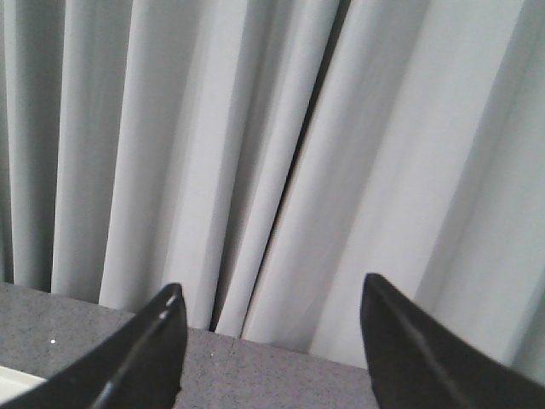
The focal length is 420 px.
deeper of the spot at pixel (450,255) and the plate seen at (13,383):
The spot at pixel (450,255).
